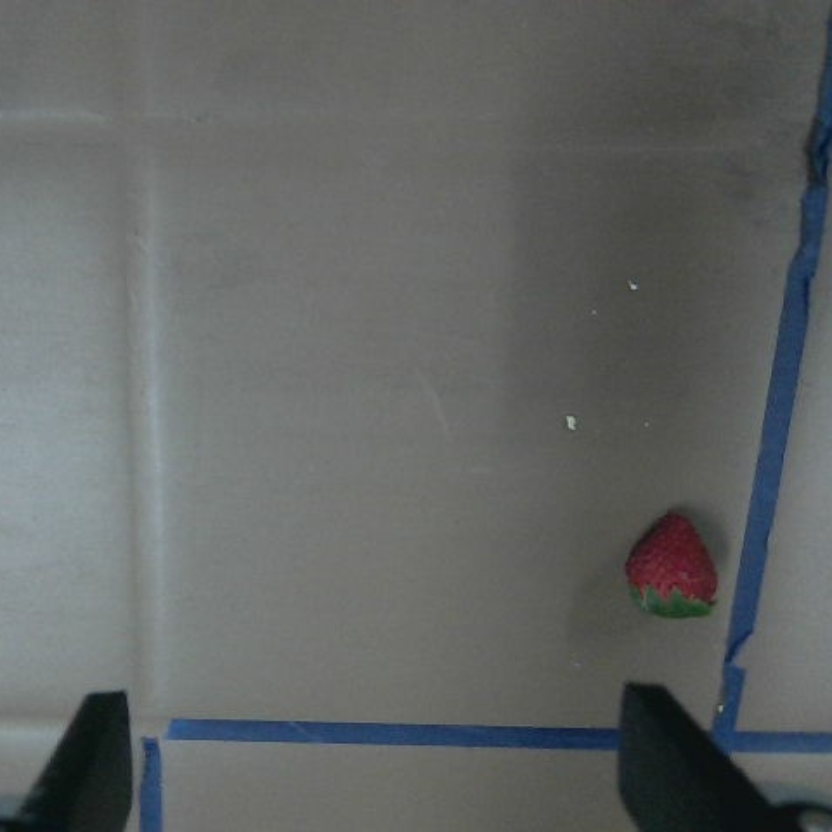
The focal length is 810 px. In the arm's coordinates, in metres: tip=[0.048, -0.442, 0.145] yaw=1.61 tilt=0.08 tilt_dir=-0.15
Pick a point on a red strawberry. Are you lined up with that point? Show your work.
Red strawberry: pixel (671, 571)
Where the gripper would land: (351, 504)
Error right in the picture ≈ 0.110 m
Error up in the picture ≈ -0.018 m
Picture right, in the arm's axes = (cos(yaw), sin(yaw)) = (cos(1.61), sin(1.61)) = (-0.039, 0.999)
Picture up, in the arm's axes = (-sin(yaw), cos(yaw)) = (-0.999, -0.039)
Move = error right × picture right + error up × picture up = 0.110 × (-0.039, 0.999) + (-0.018) × (-0.999, -0.039) = (0.014, 0.111) m
New position = tip + move = (0.048, -0.442) + (0.014, 0.111) = (0.062, -0.331) m
Length of the move = √(0.014² + 0.111²) = 0.112 m
Lined up (within 0.02 m)? 0.112 ≥ 0.02, so no
